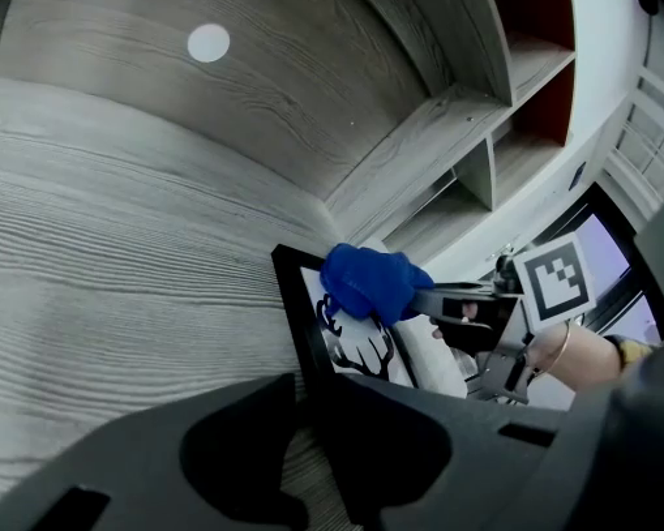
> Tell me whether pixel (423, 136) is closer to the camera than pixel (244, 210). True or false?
False
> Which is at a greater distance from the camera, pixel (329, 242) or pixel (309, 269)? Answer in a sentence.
Pixel (329, 242) is further.
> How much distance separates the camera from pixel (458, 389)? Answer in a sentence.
It's about 314 mm away.
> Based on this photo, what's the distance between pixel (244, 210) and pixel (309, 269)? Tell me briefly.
Roughly 86 mm in a straight line.
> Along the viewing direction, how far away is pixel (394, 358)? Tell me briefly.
Maybe 185 mm.
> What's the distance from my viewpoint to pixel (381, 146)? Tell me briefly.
326 mm or so.
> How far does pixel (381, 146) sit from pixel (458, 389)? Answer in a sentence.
I'd say 479 mm.
